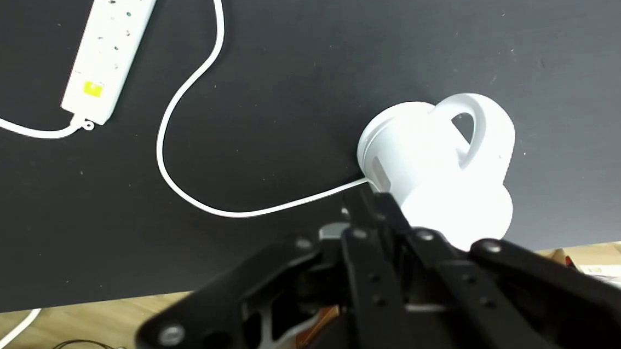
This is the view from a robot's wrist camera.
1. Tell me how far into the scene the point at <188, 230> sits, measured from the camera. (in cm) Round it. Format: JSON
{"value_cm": 62}
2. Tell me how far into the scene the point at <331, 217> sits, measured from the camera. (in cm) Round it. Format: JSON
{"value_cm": 63}
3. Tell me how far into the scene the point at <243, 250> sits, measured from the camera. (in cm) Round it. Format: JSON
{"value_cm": 66}
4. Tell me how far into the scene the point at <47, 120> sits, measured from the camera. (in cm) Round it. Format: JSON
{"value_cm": 51}
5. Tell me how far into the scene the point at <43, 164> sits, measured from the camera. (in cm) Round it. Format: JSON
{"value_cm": 54}
